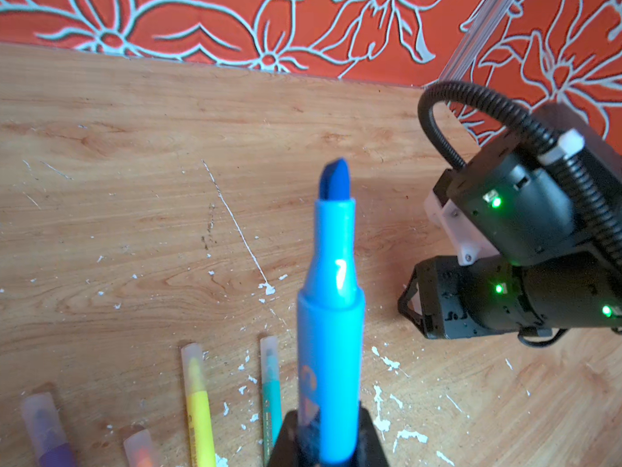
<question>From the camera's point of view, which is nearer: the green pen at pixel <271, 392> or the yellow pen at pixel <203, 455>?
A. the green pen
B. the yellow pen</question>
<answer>B</answer>
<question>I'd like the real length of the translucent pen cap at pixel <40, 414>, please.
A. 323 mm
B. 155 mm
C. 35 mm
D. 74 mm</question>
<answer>C</answer>
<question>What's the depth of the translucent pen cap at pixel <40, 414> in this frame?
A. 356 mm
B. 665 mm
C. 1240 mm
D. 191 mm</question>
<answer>D</answer>
